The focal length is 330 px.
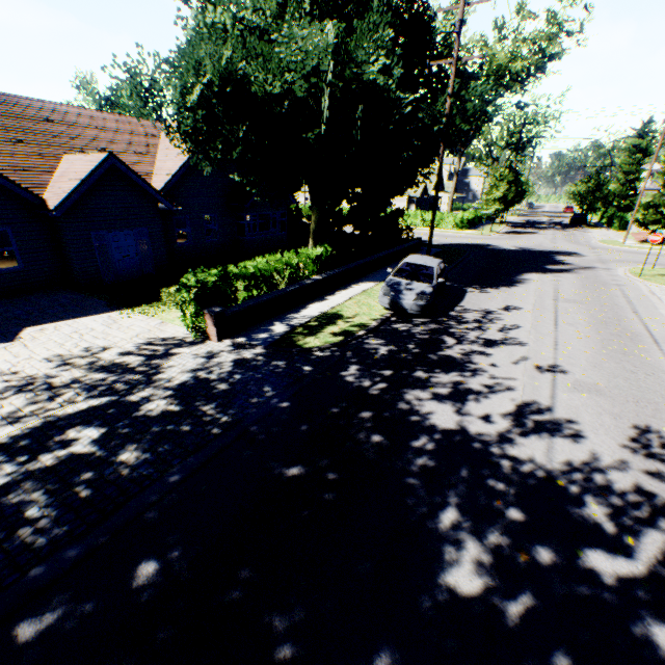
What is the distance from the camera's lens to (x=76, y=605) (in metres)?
3.62

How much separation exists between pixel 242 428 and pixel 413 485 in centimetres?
321

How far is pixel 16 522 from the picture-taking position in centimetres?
443

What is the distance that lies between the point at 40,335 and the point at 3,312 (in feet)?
10.7

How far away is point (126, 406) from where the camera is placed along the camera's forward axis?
6797 millimetres

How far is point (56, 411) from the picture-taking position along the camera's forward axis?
6.65m

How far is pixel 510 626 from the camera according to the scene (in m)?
3.55

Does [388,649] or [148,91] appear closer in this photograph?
[388,649]

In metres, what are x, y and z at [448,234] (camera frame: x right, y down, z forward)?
(12.20, -10.34, 35.00)

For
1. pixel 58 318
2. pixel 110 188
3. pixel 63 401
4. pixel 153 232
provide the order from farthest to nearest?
pixel 153 232
pixel 110 188
pixel 58 318
pixel 63 401

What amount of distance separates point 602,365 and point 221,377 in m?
9.98

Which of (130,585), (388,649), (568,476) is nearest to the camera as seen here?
(388,649)

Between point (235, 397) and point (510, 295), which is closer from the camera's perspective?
point (235, 397)

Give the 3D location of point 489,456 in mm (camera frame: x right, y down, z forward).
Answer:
(2750, 2169, 5809)

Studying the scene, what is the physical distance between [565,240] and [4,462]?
4060 cm

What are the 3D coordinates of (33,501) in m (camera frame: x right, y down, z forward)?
(-4.23, 2.39, 4.71)

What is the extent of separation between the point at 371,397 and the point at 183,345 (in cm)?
568

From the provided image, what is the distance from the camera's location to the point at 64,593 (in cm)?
372

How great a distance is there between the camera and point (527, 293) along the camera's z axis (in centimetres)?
1522

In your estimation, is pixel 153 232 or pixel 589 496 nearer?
pixel 589 496

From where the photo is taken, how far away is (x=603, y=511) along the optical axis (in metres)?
4.86

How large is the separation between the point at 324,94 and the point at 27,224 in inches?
495

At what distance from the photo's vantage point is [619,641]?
3.46 meters
